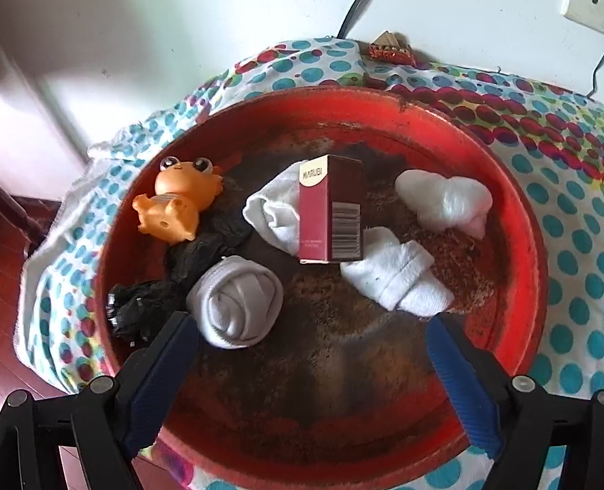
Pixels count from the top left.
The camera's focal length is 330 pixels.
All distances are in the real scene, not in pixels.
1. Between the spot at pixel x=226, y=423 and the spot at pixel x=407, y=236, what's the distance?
7.3in
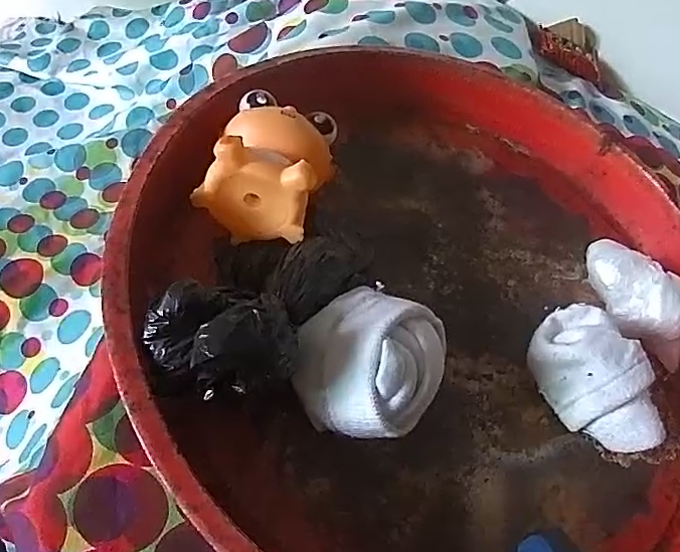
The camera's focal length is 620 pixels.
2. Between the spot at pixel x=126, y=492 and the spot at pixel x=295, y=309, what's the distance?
3.6in
